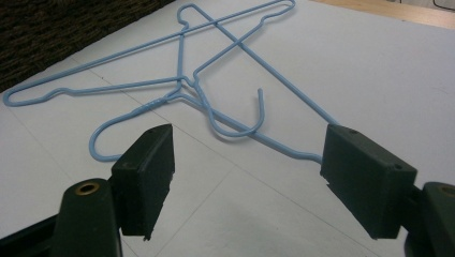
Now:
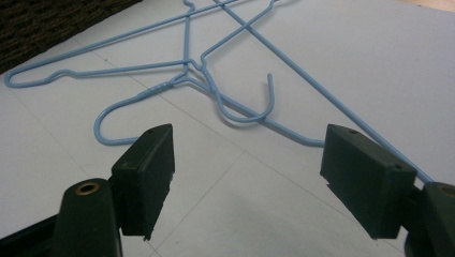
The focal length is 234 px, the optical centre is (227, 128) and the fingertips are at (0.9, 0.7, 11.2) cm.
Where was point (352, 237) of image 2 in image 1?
[342, 249]
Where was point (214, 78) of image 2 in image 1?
[206, 94]
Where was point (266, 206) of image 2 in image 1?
[257, 219]
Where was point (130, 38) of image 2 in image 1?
[126, 55]
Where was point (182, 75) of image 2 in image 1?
[176, 91]
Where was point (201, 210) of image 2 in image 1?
[192, 224]
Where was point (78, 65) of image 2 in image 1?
[76, 83]
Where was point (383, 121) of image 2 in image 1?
[371, 133]
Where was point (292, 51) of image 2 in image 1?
[282, 67]
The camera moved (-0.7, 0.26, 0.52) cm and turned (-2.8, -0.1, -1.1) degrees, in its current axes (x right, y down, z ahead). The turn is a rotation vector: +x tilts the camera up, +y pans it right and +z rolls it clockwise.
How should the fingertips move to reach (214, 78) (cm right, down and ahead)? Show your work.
Match in image 1: (206, 94)
Lens distortion: small
With the camera's turn undone = (206, 94) rotated by (2.8, 0.1, 1.1) degrees = (207, 82)
Shift in x = 207 - 214 = -7 px, too small to triangulate
Depth ~ 23.8 cm
Right of the camera = (x - centre x) * depth / focal length = (214 - 227) * 23.8 / 234 = -1.3 cm
Down from the camera = (y - centre y) * depth / focal length = (78 - 128) * 23.8 / 234 = -5.1 cm
Offset = (right, down, depth) - fingertips = (-1.3, -5.1, 23.8) - (0.9, 0.7, 11.2) = (-2.2, -5.8, 12.6) cm
Between the fingers? no
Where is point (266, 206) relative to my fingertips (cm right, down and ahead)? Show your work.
Match in image 1: (257, 219)
Lens distortion: small
With the camera's turn undone = (257, 219) rotated by (2.8, 0.1, 1.1) degrees = (255, 207)
Shift in x = 255 - 266 = -11 px
Pixels from centre = 255 - 227 = 28 px
Depth = (focal length * move right - pixels from centre * move ahead) / shift = (234 * (-0.7) - 28 * 0.52) / (-11) = (-163.8 - 14.56) / (-11) = -178.36 / (-11) = 16.2 cm
Right of the camera = (x - centre x) * depth / focal length = (266 - 227) * 16.2 / 234 = 2.7 cm
Down from the camera = (y - centre y) * depth / focal length = (206 - 128) * 16.2 / 234 = 5.4 cm
Offset = (right, down, depth) - fingertips = (2.7, 5.4, 16.2) - (0.9, 0.7, 11.2) = (1.8, 4.7, 5.0) cm
Between the fingers? no
